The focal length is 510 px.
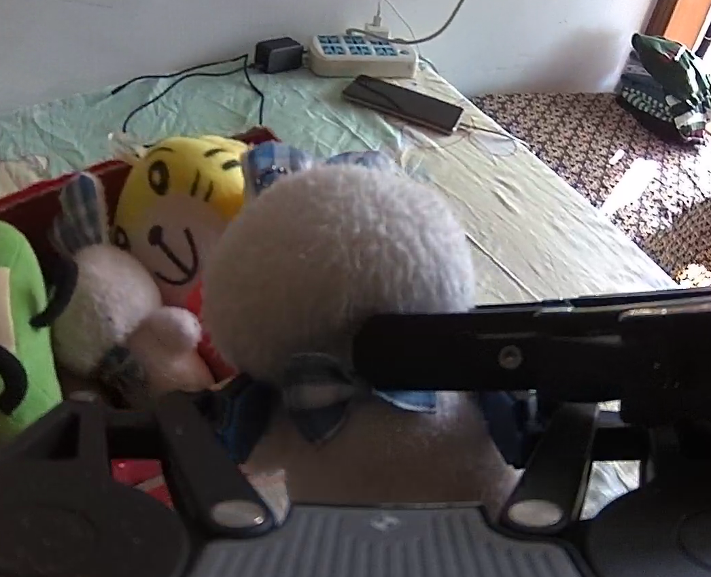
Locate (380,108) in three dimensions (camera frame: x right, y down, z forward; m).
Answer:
(0.033, -0.248, 0.668)

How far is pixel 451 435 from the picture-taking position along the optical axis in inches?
4.43

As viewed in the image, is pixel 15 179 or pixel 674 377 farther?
pixel 15 179

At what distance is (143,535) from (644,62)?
4.546 ft

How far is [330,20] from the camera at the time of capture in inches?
30.10

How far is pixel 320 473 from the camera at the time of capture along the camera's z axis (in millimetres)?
116

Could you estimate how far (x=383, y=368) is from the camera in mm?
104

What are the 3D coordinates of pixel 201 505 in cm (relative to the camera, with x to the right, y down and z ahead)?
(-2.2, 3.1, 6.5)

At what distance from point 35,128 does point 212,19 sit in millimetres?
307

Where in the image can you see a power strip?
(363, 55)

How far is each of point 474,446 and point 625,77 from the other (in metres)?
1.37

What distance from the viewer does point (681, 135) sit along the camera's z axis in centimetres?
103.5

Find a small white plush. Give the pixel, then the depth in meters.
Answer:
(109, 302), 0.247 meters

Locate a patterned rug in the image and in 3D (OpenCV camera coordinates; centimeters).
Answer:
(612, 159), at (54.1, -26.6, 94.8)

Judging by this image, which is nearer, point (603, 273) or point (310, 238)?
point (310, 238)

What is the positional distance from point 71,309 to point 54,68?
0.54 m

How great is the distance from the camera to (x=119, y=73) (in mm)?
641

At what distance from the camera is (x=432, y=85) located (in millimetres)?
751

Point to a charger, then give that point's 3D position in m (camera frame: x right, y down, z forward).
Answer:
(279, 55), at (-0.119, -0.345, 0.695)

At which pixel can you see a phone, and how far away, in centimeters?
[404, 105], 67.8 centimeters

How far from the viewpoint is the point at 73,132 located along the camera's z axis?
0.56 m

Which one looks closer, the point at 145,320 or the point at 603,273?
the point at 145,320
